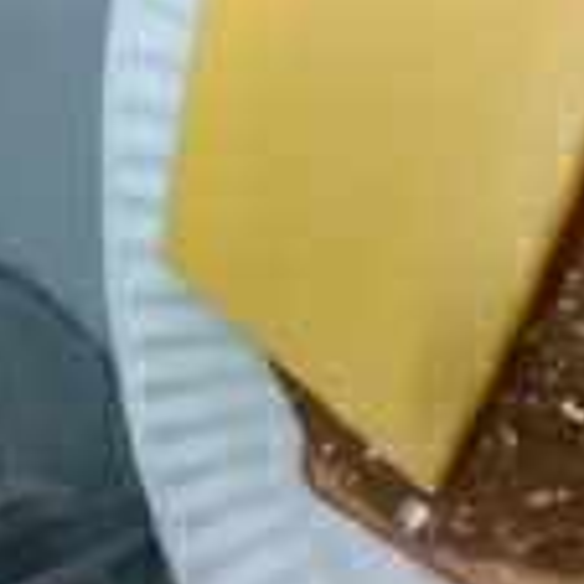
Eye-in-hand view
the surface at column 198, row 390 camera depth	5.9 inches
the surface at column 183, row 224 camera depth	5.0 inches
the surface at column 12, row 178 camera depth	8.8 inches
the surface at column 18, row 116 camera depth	8.6 inches
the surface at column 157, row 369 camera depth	6.1 inches
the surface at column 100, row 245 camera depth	7.8 inches
